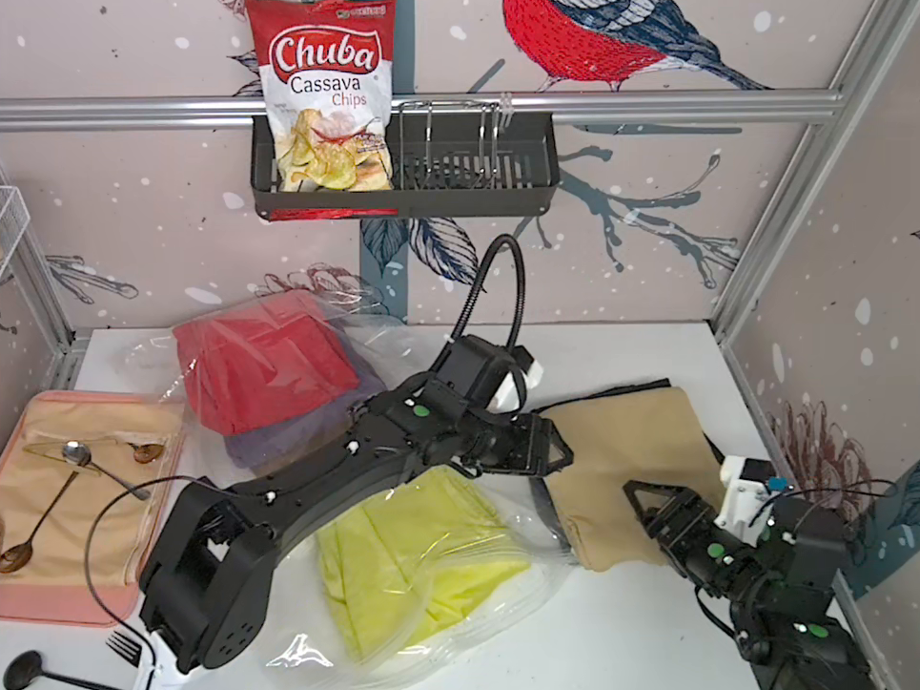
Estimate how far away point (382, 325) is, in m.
1.205
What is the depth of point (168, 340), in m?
1.138
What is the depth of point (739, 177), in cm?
108.6
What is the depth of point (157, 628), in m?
0.571
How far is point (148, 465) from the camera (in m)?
1.041
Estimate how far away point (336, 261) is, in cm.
120.4
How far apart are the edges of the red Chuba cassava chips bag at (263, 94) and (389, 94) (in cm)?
15.7
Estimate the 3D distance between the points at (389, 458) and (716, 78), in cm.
75.5
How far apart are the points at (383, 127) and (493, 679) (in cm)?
69.7
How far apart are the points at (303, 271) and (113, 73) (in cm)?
42.5
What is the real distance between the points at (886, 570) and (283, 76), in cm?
100.0
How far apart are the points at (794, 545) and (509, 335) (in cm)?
34.2
